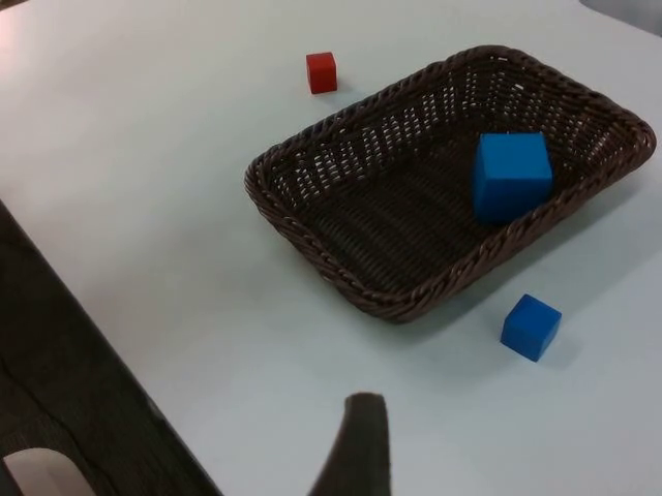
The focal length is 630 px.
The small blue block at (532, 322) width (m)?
~0.035 m

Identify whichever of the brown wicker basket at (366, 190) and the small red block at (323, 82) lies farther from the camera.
the small red block

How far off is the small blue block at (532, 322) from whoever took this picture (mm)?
~437 mm

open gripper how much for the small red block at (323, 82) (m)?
~0.028 m

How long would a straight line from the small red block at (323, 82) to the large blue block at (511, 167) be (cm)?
~26.4 cm

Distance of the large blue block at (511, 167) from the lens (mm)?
~488 mm

